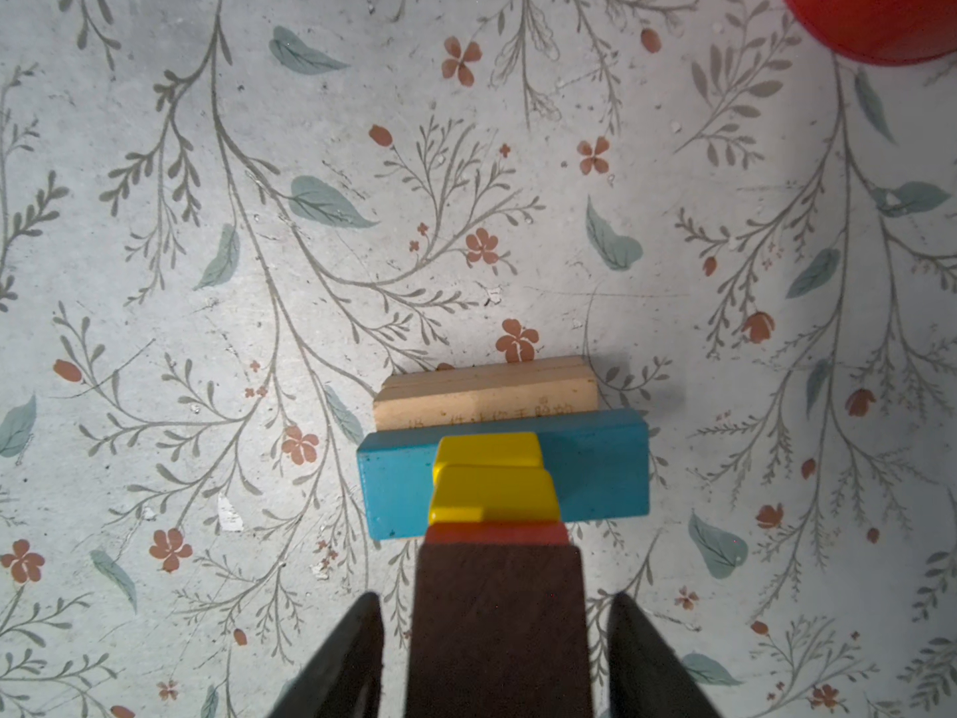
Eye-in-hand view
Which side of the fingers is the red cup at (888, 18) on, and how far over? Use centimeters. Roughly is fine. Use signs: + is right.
12
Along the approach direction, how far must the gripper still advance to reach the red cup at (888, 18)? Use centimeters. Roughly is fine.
10
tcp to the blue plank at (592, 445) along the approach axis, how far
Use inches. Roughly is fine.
2
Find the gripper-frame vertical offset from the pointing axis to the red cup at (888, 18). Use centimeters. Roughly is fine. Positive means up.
11
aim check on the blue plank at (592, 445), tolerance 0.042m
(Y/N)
Y
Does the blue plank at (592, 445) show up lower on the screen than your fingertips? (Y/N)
N
